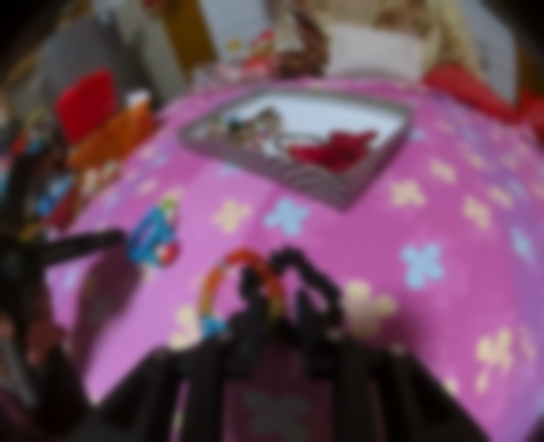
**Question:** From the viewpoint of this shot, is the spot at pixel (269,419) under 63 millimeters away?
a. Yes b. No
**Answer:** b. No

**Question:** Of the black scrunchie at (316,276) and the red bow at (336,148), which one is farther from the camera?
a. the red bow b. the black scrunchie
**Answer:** a. the red bow

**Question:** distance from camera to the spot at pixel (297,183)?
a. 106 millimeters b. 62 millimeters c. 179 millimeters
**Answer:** c. 179 millimeters

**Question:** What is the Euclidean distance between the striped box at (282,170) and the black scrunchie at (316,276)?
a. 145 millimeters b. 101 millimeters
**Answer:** b. 101 millimeters

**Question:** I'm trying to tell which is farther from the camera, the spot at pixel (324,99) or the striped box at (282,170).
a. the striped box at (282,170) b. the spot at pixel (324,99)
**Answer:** b. the spot at pixel (324,99)

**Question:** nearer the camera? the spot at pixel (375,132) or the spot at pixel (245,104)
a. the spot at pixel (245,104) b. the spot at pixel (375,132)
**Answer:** b. the spot at pixel (375,132)

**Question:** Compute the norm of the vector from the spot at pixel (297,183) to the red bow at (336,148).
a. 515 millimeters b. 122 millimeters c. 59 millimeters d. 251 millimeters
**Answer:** c. 59 millimeters

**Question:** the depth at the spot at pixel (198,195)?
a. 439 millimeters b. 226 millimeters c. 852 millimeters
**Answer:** b. 226 millimeters

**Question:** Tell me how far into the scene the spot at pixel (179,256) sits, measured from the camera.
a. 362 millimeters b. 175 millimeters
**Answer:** b. 175 millimeters

